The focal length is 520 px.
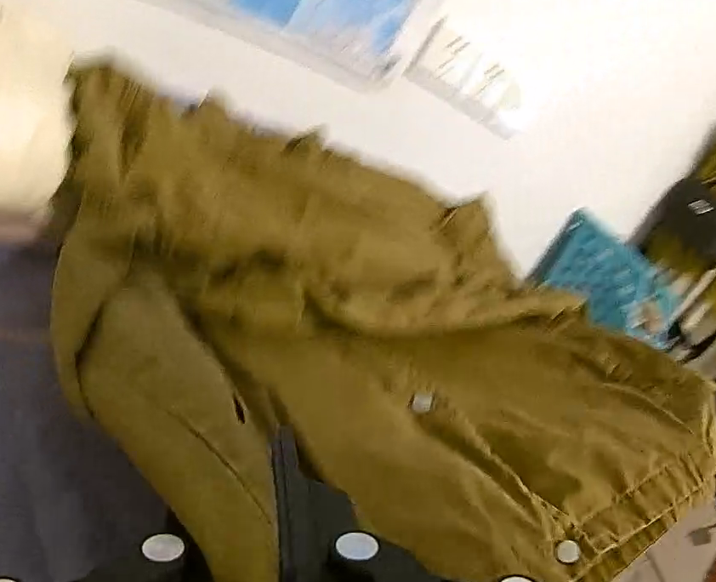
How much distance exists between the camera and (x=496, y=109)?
72.3 cm

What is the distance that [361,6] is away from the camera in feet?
1.720

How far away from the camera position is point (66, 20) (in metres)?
0.387

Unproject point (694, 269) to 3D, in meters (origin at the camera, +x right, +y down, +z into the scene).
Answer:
(0.871, -0.061, 1.133)

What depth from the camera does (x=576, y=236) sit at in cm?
102.9

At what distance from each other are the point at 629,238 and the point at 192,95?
1138 mm

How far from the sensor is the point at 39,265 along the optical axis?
0.835ft

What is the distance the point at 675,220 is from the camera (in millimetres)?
1176

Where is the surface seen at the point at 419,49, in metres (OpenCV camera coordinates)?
(0.087, -0.296, 0.598)

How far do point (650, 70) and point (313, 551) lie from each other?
1050 mm

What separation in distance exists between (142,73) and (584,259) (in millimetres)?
891

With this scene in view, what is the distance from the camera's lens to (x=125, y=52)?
0.441 meters

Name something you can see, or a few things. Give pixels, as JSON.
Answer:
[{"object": "olive jacket", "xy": [338, 309]}]

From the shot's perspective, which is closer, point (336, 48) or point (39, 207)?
point (39, 207)

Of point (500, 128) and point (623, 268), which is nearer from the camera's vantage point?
point (500, 128)

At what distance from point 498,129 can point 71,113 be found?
2.081ft

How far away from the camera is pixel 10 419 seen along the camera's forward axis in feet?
0.592

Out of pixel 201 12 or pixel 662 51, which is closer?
pixel 201 12
